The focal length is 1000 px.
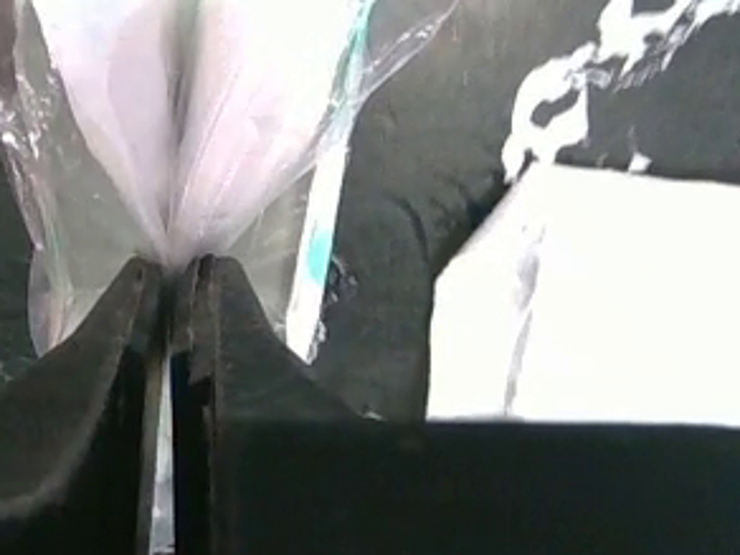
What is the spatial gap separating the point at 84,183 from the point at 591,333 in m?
0.120

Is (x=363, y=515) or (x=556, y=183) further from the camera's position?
(x=556, y=183)

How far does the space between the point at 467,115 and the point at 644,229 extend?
0.154 ft

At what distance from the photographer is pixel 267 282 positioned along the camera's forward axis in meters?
0.170

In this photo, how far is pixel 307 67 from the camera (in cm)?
15.0

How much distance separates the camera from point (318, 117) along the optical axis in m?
0.155

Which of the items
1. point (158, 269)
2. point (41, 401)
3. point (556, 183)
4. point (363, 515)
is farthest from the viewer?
point (556, 183)

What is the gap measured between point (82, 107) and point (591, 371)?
13.4 centimetres

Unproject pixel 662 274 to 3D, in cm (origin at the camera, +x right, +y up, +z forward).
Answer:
(6.1, 0.1, 22.4)

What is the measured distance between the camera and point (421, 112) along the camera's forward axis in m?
0.198

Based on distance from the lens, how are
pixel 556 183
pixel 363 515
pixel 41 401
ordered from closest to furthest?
pixel 363 515 < pixel 41 401 < pixel 556 183

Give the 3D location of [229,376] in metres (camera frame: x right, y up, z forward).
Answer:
(-0.013, -0.009, 0.094)

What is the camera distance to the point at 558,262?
217 millimetres

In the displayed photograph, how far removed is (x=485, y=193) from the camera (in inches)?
8.29

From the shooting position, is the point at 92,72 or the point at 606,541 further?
the point at 92,72

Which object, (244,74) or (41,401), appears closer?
(41,401)

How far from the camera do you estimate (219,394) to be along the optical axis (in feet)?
0.290

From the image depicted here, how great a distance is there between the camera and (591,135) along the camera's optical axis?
0.206 meters

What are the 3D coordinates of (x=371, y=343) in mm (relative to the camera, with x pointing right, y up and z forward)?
(0, -14, 228)

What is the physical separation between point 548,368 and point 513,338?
0.50 inches

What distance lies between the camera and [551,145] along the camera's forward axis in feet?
0.676

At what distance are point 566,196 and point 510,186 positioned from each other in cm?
1.1

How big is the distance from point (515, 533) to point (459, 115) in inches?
6.75
